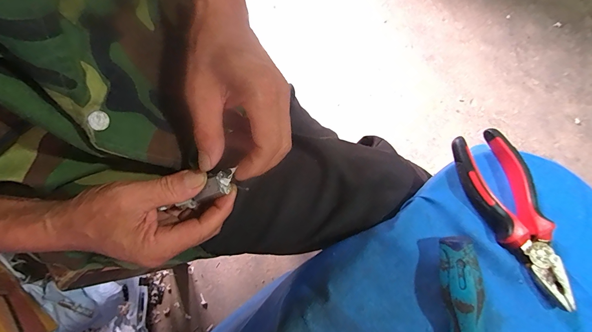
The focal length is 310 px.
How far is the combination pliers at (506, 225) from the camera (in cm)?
27.1
